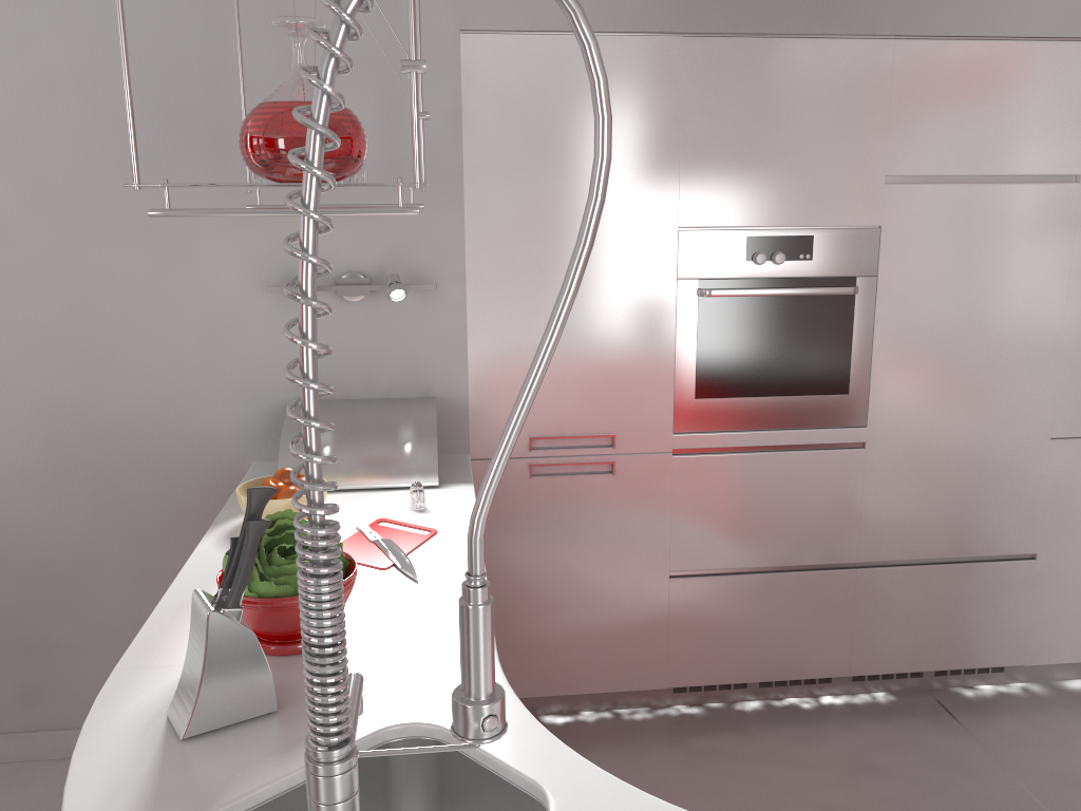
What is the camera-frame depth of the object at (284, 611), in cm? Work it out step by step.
Edge pixels: (242, 620), (355, 569)
Physical size across the view ≈ 21.0 cm
Size in the image = √((355 - 242)² + (620 - 569)²) = 124 px
Focal length ≈ 940 px
Distance from the camera = focal length × physical size / size in the image = 940 × 21.0 / 124 = 159.2 cm
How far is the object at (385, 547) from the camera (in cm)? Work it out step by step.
Edge pixels: (356, 523), (417, 582)
Physical size across the view ≈ 17.7 cm
Size in the image = √((417 - 356)² + (582 - 523)²) = 85 px
Distance from the camera = focal length × physical size / size in the image = 940 × 17.7 / 85 = 195.7 cm
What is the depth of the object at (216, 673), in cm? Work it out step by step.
Edge pixels: (196, 588), (195, 735)
Physical size across the view ≈ 21.0 cm
Size in the image = √((196 - 195)² + (735 - 588)²) = 147 px
Distance from the camera = focal length × physical size / size in the image = 940 × 21.0 / 147 = 134.3 cm
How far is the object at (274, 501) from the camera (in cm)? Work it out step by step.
Edge pixels: (235, 490), (289, 473)
Physical size across the view ≈ 13.0 cm
Size in the image = √((289 - 235)² + (490 - 473)²) = 57 px
Distance from the camera = focal length × physical size / size in the image = 940 × 13.0 / 57 = 214.4 cm
